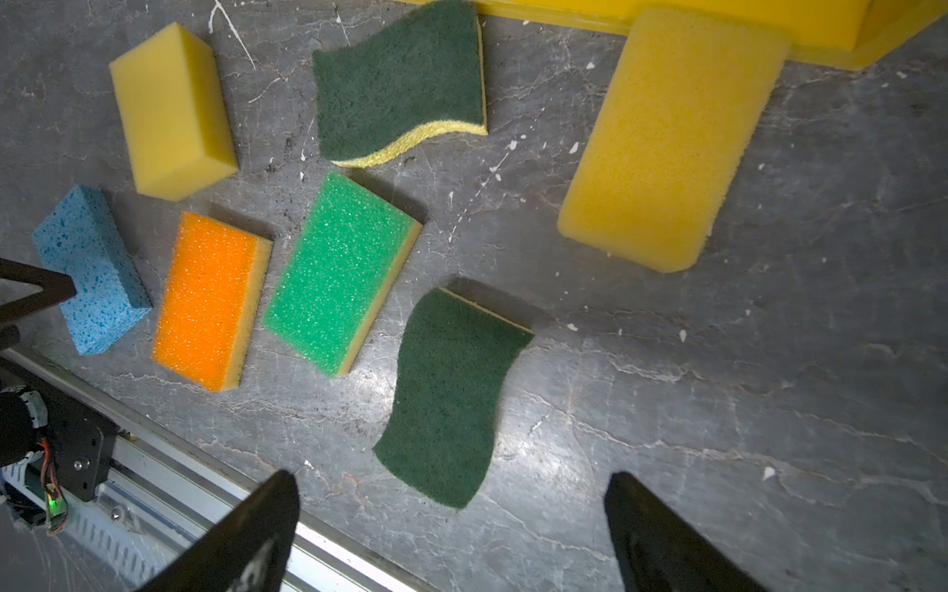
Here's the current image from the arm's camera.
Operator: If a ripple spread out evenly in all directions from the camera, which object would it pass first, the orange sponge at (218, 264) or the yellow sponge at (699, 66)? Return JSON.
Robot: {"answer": "the yellow sponge"}
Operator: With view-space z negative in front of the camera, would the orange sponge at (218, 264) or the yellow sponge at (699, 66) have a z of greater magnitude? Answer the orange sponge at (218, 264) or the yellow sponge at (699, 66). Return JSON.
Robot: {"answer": "the orange sponge"}
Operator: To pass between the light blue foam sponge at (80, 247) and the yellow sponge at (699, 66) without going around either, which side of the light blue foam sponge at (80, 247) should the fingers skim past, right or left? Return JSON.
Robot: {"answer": "right"}
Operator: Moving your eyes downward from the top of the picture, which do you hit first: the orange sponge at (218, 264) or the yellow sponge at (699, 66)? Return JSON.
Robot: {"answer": "the yellow sponge"}
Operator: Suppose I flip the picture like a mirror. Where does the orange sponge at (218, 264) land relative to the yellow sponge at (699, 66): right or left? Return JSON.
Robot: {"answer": "right"}
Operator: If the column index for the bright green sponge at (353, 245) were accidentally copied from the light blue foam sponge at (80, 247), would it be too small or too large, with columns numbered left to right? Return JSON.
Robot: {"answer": "too small"}
